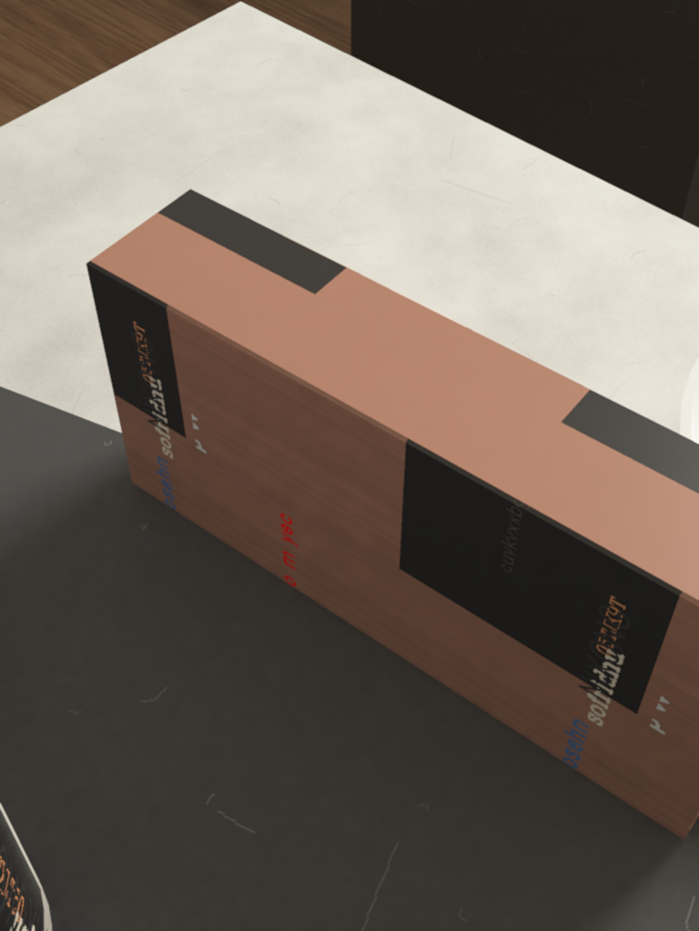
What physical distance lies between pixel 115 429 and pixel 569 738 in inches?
6.81

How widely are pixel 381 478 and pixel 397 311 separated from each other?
0.042 m

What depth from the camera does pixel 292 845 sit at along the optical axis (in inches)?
11.66

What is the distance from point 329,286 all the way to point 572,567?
93mm

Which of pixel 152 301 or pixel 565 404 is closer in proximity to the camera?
pixel 565 404

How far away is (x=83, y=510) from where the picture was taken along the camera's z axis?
36.4 cm

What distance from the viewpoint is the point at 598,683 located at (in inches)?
10.90

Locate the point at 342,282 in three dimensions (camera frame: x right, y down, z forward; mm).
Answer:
(-2, -45, 299)

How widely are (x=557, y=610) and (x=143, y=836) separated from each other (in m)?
0.116

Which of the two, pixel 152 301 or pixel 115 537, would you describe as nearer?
pixel 152 301

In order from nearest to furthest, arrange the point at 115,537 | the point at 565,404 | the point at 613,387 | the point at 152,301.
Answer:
the point at 565,404
the point at 152,301
the point at 115,537
the point at 613,387

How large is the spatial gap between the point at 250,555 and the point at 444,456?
104 millimetres

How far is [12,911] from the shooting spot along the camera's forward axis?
235 millimetres

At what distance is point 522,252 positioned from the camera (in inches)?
17.41

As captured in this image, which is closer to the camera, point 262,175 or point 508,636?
point 508,636

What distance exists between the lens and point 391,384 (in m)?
0.276

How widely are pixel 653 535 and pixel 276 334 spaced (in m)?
0.099

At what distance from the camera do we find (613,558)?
0.804 feet

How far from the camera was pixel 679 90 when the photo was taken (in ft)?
4.511

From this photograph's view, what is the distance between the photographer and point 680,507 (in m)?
0.253

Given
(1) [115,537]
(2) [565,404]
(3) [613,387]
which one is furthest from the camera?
(3) [613,387]

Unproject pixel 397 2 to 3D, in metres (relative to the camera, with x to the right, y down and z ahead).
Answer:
(0.063, -0.608, 1.597)

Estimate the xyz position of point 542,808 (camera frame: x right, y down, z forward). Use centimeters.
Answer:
(4.8, 8.5, 30.2)
